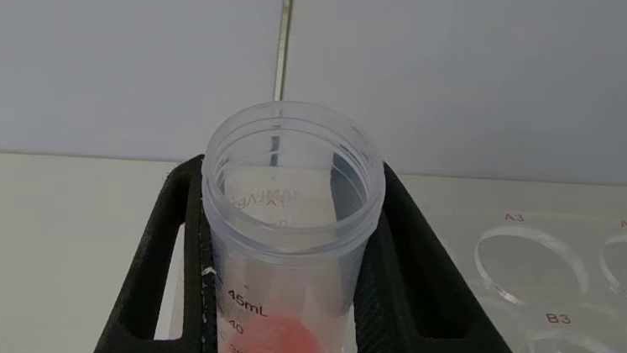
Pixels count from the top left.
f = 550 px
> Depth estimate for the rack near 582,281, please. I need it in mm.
196
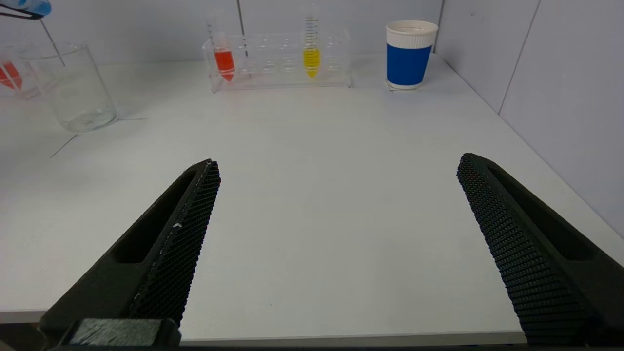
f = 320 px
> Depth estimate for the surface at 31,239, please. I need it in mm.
288
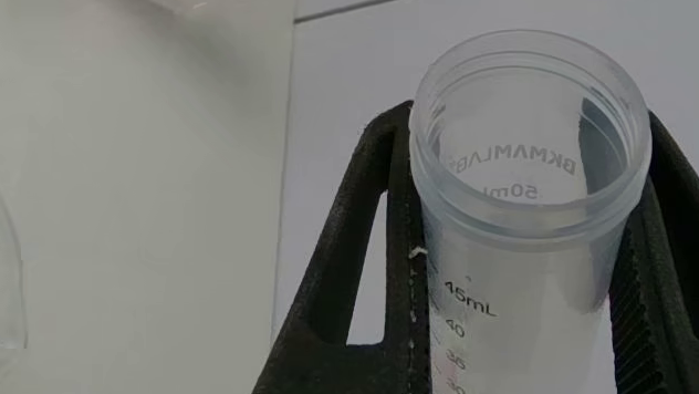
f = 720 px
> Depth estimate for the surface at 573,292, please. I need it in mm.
139
